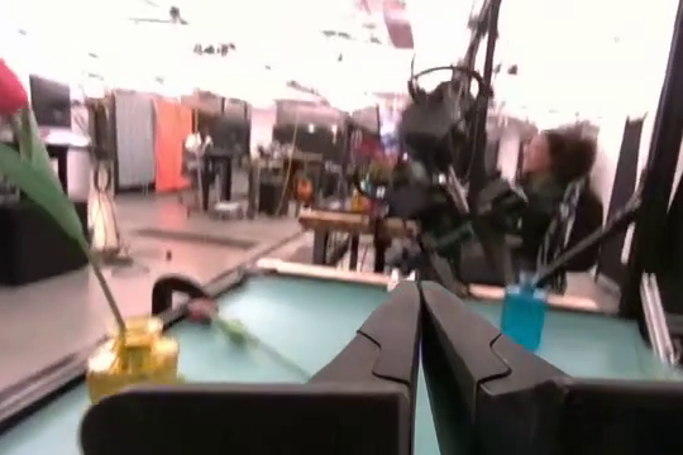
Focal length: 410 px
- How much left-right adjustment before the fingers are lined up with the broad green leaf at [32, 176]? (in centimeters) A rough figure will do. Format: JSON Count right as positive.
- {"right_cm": -28}
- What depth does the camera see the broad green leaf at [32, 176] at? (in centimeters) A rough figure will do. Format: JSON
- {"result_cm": 31}
